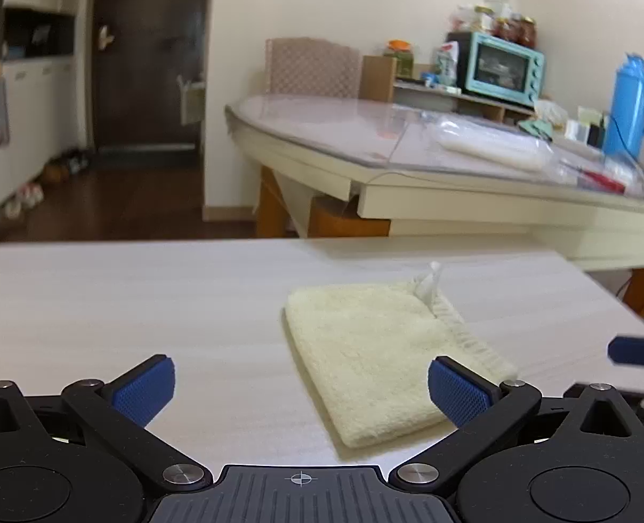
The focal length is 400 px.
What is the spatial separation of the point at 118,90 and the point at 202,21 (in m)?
0.92

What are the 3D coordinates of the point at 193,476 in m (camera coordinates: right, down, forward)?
(-0.021, 0.036, 0.058)

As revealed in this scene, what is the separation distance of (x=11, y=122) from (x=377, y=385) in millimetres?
2519

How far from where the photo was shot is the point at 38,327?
262 mm

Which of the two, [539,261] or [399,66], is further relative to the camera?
[399,66]

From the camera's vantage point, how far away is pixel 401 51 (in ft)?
5.39

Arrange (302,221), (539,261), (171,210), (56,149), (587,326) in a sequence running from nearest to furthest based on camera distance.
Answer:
(587,326), (539,261), (302,221), (171,210), (56,149)

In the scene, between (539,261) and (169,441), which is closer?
(169,441)

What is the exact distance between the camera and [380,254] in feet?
1.47

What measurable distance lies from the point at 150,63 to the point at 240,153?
1735mm

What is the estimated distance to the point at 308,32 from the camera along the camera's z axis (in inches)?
64.37

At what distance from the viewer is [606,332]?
0.34m

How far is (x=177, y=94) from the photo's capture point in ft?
9.48

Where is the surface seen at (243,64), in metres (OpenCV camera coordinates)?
(-0.350, -0.907, 1.658)

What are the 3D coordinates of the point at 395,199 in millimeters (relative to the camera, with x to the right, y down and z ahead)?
(86, -72, 456)

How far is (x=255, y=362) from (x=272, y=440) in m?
0.07

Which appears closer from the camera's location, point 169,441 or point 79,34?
point 169,441

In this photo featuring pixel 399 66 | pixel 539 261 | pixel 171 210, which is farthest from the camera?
pixel 171 210

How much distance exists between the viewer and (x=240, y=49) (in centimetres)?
162.2

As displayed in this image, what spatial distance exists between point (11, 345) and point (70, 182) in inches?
106.19

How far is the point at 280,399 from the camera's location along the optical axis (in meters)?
0.24

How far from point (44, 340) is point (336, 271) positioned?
0.28 m

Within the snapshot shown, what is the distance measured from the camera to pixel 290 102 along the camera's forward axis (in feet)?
2.77
